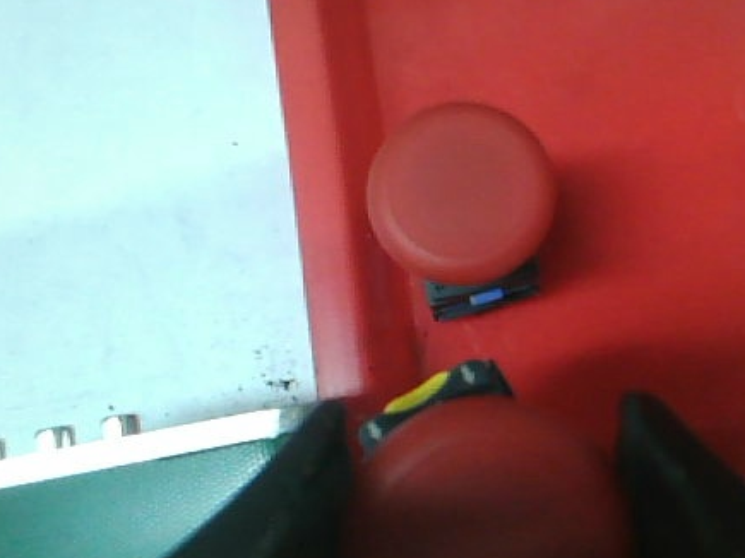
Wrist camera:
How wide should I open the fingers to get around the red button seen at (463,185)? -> 3.7cm.
